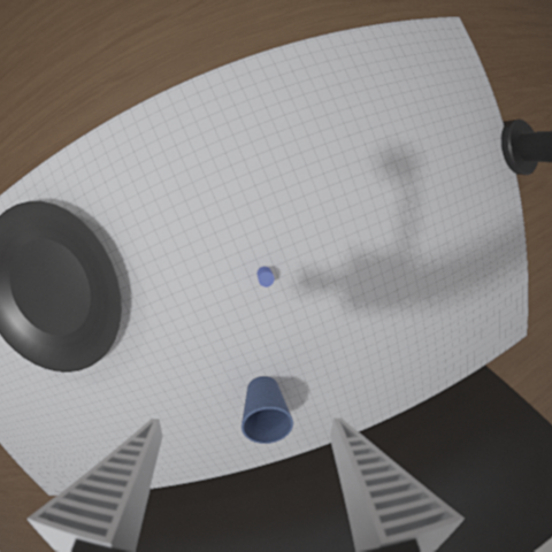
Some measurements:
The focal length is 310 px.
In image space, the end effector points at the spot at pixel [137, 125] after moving up.
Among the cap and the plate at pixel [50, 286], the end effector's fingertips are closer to the cap.
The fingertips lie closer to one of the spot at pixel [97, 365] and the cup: the cup.
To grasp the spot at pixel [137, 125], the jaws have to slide left.
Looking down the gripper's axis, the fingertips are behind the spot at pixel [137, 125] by 26.5 cm.
